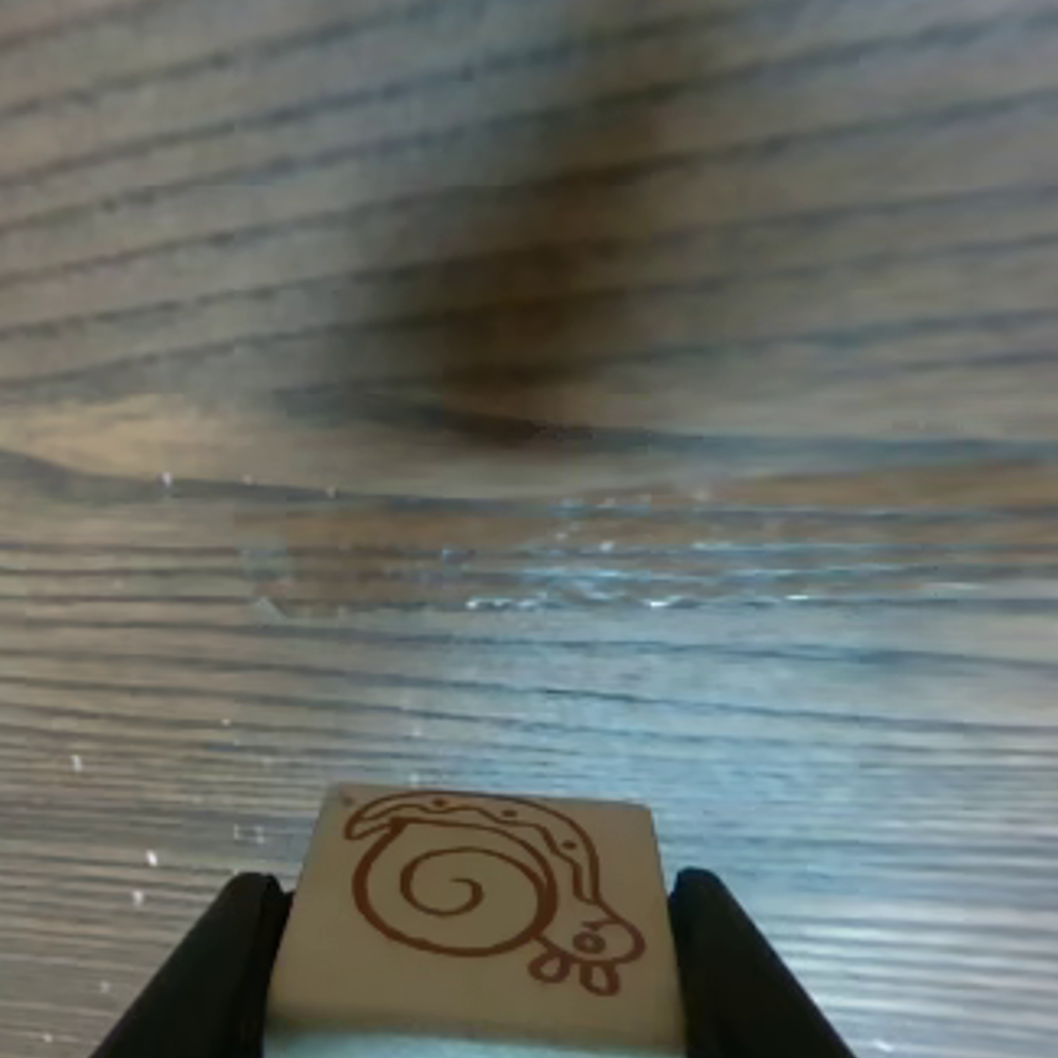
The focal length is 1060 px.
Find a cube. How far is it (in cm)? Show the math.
Position in the image: (476, 988)
Opposite edges: (275, 966), (675, 966)
Span in pixels = 675 − 275 = 400 px
Physical span ≈ 3.0 cm
Depth = focal length × physical span / span in pixels = 1060 × 3.0 / 400 = 8.0 cm
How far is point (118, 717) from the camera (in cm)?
17.5
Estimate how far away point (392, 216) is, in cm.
13.0
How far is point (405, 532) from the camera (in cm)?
15.0
